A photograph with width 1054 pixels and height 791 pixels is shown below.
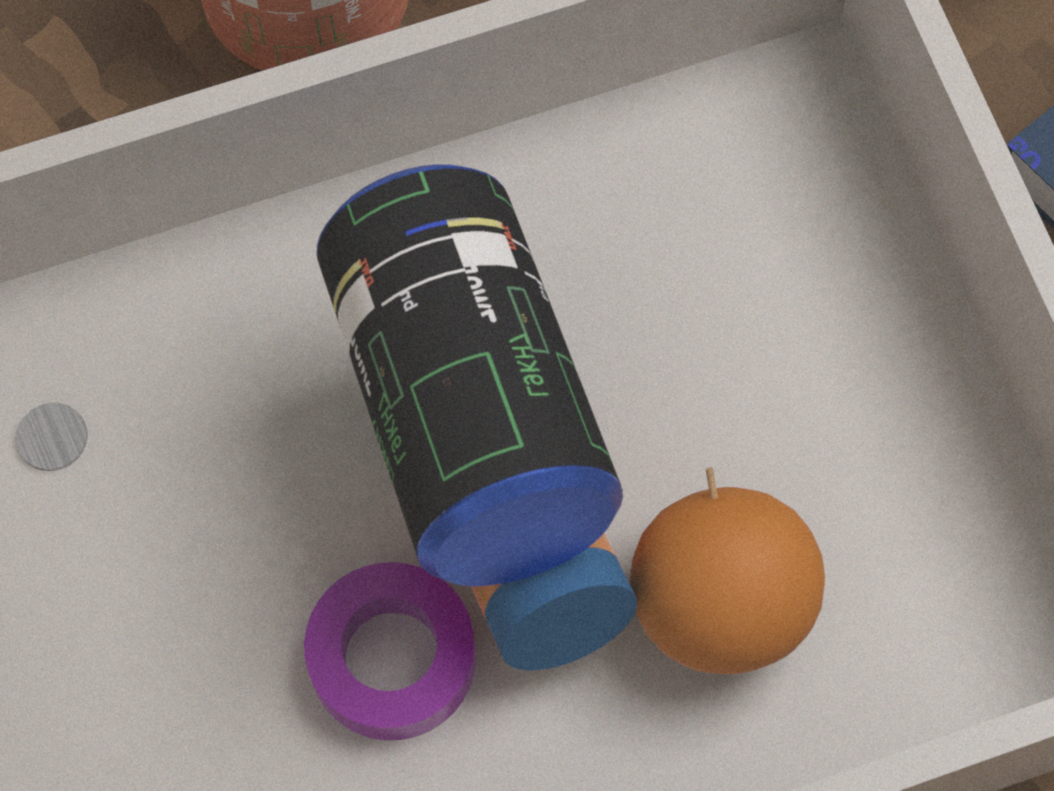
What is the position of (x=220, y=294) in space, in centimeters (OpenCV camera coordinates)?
(-11.1, -3.6, 86.1)

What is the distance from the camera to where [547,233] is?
86.8 centimetres

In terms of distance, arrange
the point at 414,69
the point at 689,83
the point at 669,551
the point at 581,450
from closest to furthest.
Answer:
the point at 581,450
the point at 669,551
the point at 414,69
the point at 689,83

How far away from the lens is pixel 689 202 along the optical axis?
872mm

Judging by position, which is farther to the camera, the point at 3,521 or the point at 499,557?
the point at 3,521

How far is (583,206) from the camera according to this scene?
87.2 centimetres

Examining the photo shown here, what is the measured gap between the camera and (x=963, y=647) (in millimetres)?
812

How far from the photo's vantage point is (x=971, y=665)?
2.655ft

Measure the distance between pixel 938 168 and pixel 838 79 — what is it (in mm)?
67

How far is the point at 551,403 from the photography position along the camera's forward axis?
2.350 feet

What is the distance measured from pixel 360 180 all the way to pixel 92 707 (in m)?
0.21

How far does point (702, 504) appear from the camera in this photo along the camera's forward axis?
775 mm

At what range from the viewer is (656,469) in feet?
2.74

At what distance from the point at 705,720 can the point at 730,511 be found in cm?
8.0

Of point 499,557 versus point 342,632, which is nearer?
point 499,557

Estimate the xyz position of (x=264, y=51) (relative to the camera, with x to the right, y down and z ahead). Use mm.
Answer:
(-96, -126, 874)

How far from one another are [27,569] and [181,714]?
2.99 inches
